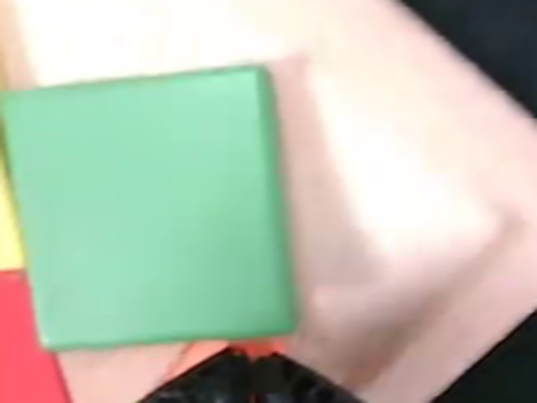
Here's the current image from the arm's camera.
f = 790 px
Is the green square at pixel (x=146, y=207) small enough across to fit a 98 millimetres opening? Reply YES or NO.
YES
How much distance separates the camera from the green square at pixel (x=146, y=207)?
Roughly 116 millimetres
